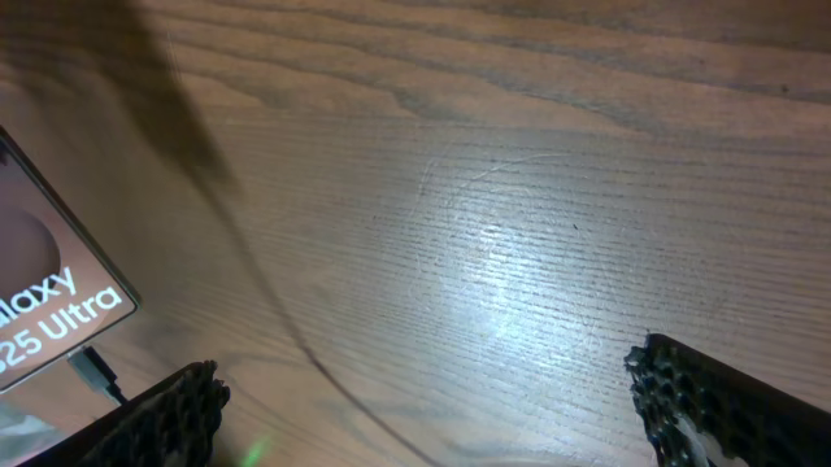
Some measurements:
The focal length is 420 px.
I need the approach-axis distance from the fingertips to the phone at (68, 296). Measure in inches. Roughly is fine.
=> 4 in
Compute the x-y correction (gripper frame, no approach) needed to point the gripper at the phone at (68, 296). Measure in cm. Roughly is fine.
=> left 17 cm, down 5 cm
